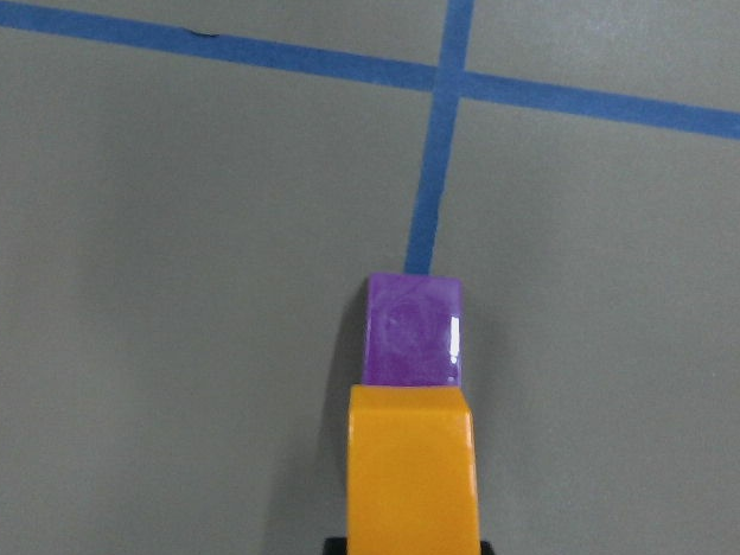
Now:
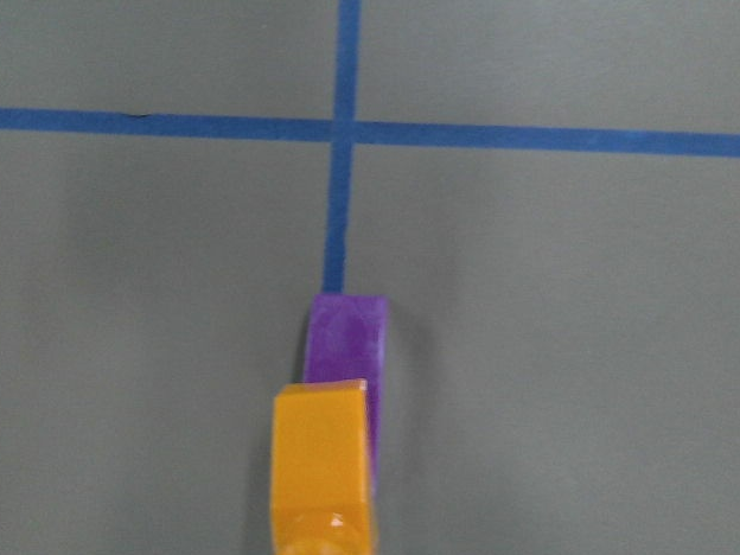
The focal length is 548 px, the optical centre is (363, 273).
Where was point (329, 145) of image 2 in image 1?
[430, 95]
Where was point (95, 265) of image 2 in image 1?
[134, 206]
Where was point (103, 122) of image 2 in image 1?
[163, 38]
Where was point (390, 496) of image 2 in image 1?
hidden
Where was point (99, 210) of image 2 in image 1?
[145, 142]
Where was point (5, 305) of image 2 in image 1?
[18, 243]
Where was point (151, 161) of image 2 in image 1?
[215, 91]
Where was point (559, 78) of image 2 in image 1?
[707, 50]
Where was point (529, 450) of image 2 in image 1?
[627, 479]
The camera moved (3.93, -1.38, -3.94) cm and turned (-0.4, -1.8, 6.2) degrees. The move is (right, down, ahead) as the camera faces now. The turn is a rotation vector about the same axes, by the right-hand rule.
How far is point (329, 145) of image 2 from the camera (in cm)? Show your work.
Match in image 1: (430, 95)
Lens distortion: small
Without the rotation = (430, 95) rotated by (0.4, 1.8, -6.2) degrees = (428, 83)
Shift in x = 428 - 329 = 99 px
Pixels from centre = 428 - 363 = 65 px
Depth = (focal length * move right - pixels from centre * move ahead) / shift = (548 * 3.93 - 65 * (-3.94)) / 99 = (2153.64 - (-256.1)) / 99 = 2409.74 / 99 = 24.3 cm
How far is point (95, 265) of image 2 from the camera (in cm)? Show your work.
Match in image 1: (134, 206)
Lens distortion: small
Without the rotation = (134, 206) rotated by (0.4, 1.8, -6.2) degrees = (148, 227)
Shift in x = 148 - 95 = 53 px
Pixels from centre = 148 - 363 = -215 px
Depth = (focal length * move right - pixels from centre * move ahead) / shift = (548 * 3.93 - (-215) * (-3.94)) / 53 = (2153.64 - 847.1) / 53 = 1306.54 / 53 = 24.7 cm
